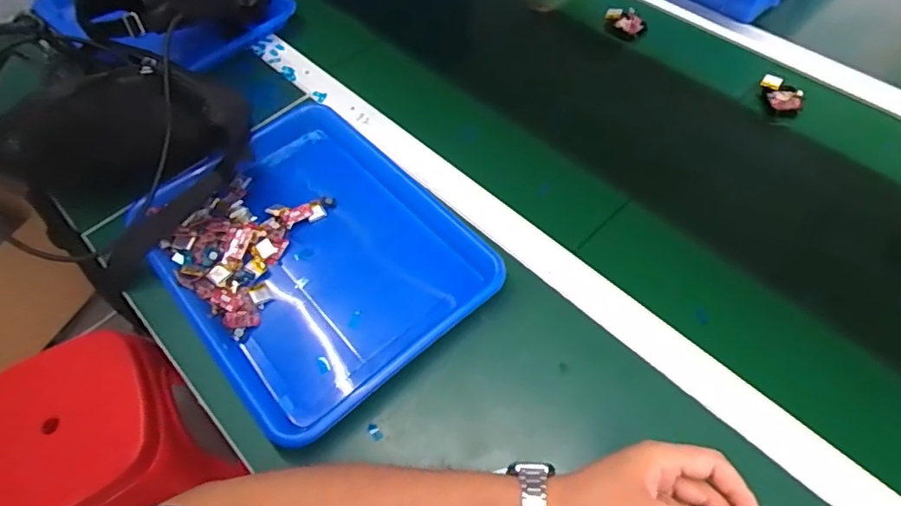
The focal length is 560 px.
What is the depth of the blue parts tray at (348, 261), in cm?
56.5
